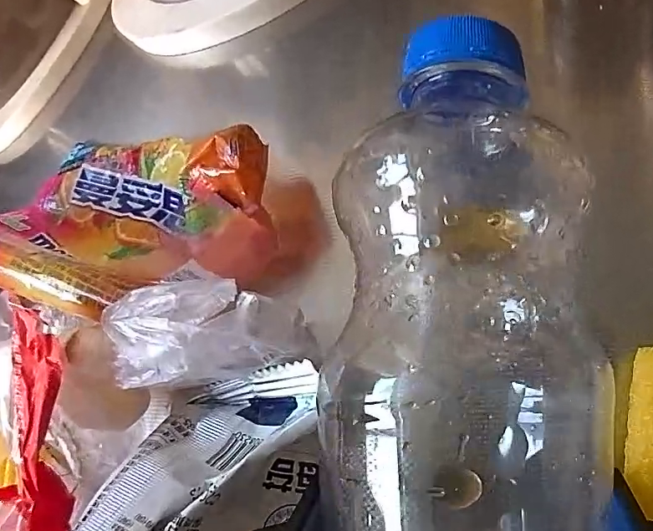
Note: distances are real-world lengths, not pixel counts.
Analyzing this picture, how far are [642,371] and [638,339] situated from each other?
0.086ft

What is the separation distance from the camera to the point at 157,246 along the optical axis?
17.7cm

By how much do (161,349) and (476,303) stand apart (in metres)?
0.079

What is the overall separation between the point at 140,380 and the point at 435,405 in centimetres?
8.4

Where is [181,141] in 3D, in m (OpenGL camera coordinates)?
(-0.055, 0.046, -0.180)

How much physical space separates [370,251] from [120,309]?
0.230 feet

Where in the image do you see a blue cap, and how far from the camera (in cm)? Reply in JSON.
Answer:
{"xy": [461, 45], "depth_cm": 10.5}

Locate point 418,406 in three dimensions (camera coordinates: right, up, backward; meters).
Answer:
(0.015, -0.024, -0.082)

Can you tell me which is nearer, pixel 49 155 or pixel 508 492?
pixel 508 492

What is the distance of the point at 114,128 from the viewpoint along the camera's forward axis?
222 mm

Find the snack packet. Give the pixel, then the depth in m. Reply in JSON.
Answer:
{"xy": [130, 216], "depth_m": 0.191}

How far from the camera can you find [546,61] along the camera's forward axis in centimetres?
14.6

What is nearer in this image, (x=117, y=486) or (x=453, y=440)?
(x=453, y=440)

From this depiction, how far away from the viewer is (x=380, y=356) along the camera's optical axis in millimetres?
91

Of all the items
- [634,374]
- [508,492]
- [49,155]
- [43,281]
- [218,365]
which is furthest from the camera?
[49,155]

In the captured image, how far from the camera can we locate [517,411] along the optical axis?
0.077m

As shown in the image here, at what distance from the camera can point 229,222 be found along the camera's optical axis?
14.5 centimetres

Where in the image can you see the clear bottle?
[464,392]

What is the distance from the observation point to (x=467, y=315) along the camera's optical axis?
3.36 inches

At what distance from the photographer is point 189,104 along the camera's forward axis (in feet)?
0.666
